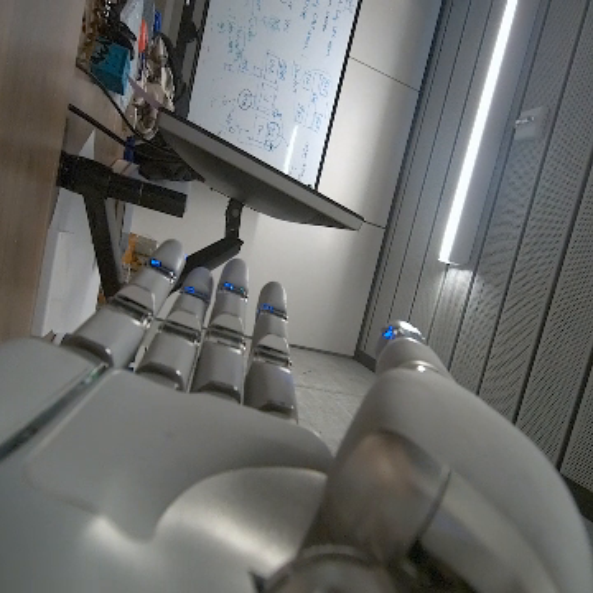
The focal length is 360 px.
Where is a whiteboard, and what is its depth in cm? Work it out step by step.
Pixel: (272, 55)
Opposite edges: (199, 61), (337, 93)
Size in pixels = √((337 − 199)² + (93 − 61)²) = 142 px
Physical size ≈ 75.7 cm
Distance = focal length × physical size ÷ size in pixels = 360 × 75.7 ÷ 142 = 191.9 cm
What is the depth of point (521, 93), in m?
1.731
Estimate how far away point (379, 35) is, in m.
2.364
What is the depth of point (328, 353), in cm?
262.2
